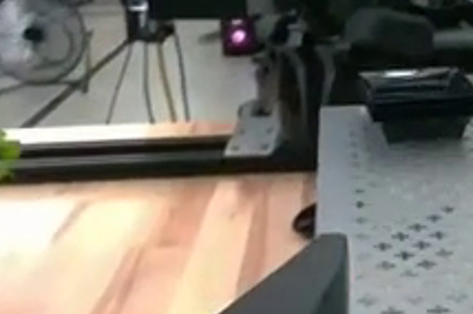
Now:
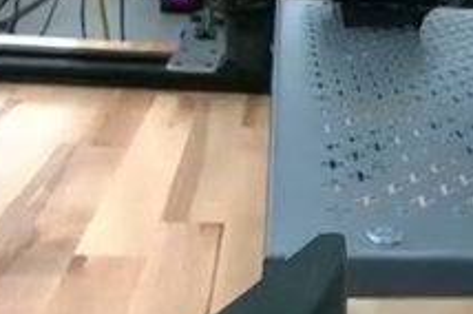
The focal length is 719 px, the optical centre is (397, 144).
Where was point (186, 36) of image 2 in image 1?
[244, 114]
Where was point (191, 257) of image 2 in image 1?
out of view
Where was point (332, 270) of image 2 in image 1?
on the gripper
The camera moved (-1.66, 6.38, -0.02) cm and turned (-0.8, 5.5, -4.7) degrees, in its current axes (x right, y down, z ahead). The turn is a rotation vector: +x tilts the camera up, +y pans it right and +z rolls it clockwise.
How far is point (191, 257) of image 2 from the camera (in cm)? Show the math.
Same point in image 1: out of view, so can't triangulate
Depth by eye ~ 48.8 cm
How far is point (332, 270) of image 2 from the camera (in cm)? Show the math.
Same point in image 1: it moves with the camera, so can't triangulate
Depth by eye ~ 9.2 cm
